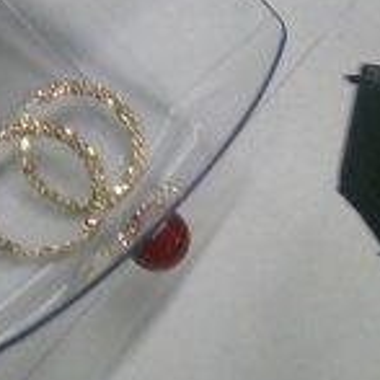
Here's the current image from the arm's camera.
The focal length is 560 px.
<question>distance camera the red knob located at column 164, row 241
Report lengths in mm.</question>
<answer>148 mm</answer>
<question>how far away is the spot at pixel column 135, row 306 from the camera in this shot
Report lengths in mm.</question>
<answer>173 mm</answer>
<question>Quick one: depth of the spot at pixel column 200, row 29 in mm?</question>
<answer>232 mm</answer>
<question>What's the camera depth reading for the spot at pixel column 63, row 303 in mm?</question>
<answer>164 mm</answer>
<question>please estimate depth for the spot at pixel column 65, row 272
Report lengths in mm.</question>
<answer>170 mm</answer>
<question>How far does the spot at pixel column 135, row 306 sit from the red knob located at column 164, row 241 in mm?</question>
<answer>35 mm</answer>
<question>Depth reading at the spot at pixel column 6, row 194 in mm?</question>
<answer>174 mm</answer>
